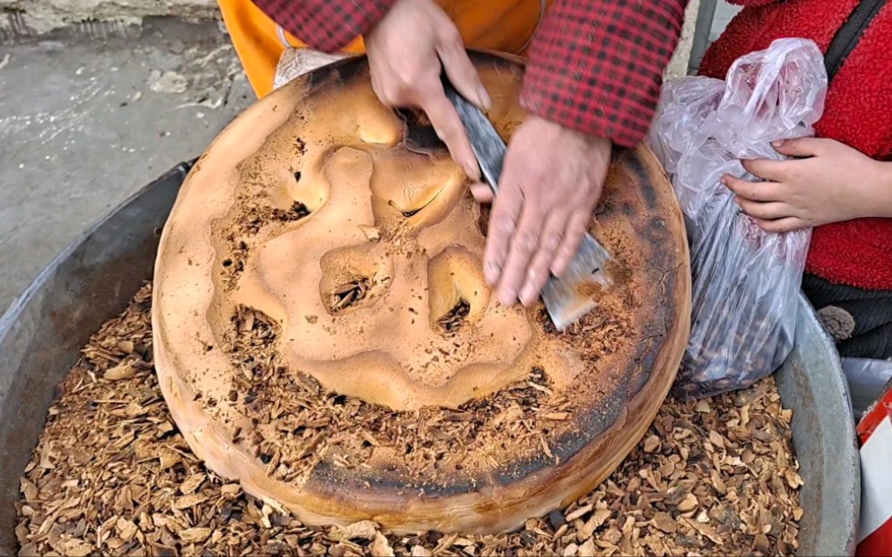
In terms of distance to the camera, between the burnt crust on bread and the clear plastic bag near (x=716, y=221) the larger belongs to the clear plastic bag.
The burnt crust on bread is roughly 0.47 m across.
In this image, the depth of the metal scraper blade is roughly 1.21 m.
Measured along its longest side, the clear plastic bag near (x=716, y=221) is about 0.35 m.
